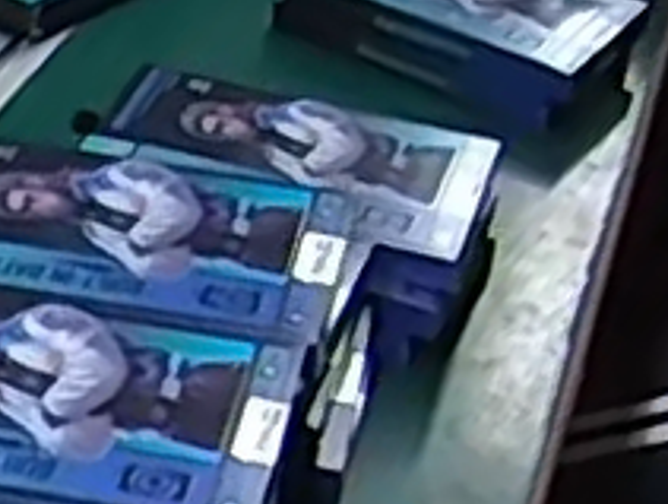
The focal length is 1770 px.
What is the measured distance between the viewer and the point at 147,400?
1.825 ft

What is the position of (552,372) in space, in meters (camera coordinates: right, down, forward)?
(0.089, 0.049, 0.728)

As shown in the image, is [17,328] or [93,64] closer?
[17,328]

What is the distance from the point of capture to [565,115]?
0.882m

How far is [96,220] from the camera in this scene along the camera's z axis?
2.071ft

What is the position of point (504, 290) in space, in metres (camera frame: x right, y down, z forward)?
(0.074, 0.016, 0.775)

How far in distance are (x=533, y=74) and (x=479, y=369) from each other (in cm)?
19.8

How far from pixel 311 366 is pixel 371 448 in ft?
0.259

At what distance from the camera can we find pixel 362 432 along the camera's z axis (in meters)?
0.668

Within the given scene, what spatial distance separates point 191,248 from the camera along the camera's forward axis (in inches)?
24.48

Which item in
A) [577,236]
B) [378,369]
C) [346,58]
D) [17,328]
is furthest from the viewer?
[346,58]

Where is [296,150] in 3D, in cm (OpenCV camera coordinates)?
(-1.6, -4.2, 74.1)

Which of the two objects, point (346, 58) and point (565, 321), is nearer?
point (565, 321)

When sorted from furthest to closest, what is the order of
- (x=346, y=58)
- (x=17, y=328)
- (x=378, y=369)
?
(x=346, y=58) → (x=378, y=369) → (x=17, y=328)

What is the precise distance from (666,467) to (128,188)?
0.516m

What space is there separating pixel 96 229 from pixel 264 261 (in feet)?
0.200

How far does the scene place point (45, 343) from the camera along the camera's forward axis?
0.573 m

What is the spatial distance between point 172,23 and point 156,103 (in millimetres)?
181

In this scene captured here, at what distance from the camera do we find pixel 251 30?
939 millimetres

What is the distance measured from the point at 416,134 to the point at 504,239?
0.080 meters

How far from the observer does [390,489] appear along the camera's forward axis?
0.658 meters

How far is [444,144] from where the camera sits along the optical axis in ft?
2.456

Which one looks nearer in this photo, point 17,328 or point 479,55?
point 17,328
